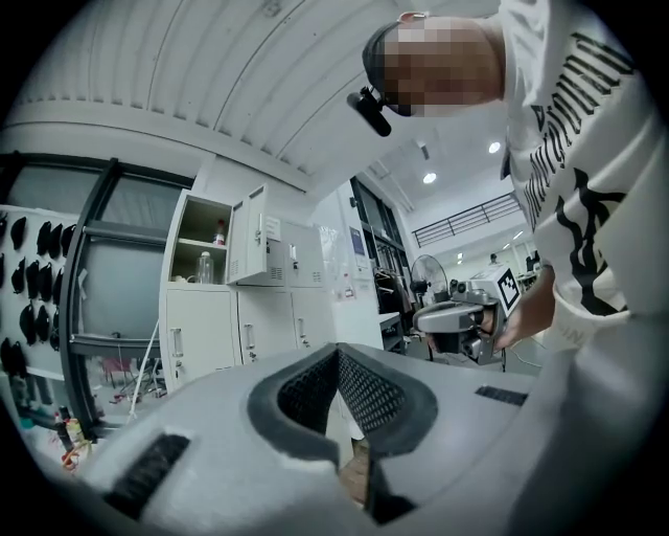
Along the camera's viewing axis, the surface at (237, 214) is 71 cm out.
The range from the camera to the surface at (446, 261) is 561 cm.
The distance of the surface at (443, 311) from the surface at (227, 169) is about 183 cm.
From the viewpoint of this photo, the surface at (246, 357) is 57 cm away.
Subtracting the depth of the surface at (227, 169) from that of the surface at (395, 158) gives 285 cm.
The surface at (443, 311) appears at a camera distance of 21 cm.
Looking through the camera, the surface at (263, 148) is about 136 cm away.
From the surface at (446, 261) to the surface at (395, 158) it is 437 cm.
